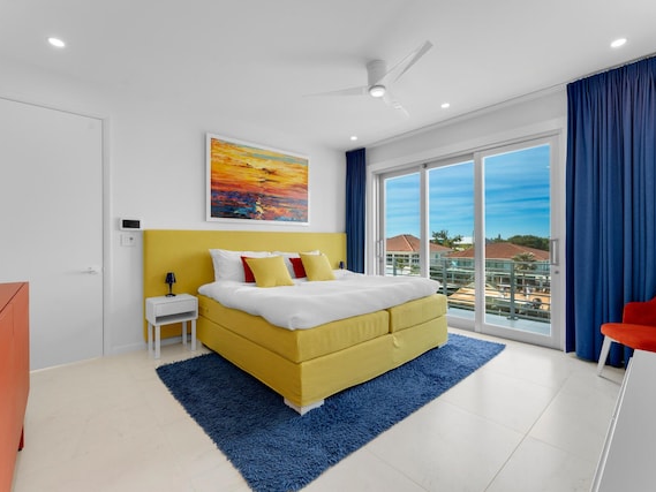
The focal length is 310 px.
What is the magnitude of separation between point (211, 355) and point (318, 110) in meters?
2.91

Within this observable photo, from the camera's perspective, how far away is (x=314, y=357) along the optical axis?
2.05 metres

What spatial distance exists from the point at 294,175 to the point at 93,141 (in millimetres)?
2268

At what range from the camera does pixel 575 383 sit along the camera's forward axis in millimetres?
2369

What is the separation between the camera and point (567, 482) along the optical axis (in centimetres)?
141

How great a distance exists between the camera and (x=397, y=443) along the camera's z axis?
1717 millimetres

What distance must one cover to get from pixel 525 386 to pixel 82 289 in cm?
396

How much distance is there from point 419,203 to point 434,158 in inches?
25.7

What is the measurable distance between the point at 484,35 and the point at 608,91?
1.42 m

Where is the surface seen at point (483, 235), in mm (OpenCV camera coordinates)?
(1912, -127, 3691)

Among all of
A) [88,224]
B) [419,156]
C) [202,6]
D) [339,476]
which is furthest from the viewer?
[419,156]

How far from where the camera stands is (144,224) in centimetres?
330

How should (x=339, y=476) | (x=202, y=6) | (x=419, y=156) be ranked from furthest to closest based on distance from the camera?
(x=419, y=156) → (x=202, y=6) → (x=339, y=476)

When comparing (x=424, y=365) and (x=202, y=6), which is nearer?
(x=202, y=6)

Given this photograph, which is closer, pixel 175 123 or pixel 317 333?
pixel 317 333

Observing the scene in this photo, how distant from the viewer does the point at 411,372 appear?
8.54 feet

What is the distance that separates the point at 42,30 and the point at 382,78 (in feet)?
8.34

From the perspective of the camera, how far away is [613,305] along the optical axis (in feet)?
8.60

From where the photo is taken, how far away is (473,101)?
334 cm

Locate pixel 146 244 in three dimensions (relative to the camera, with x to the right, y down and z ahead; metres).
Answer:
(-1.87, -0.01, 3.26)

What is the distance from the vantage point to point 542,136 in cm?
321

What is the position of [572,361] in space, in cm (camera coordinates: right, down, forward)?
(230, 108, 280)

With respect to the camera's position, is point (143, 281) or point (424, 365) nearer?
point (424, 365)
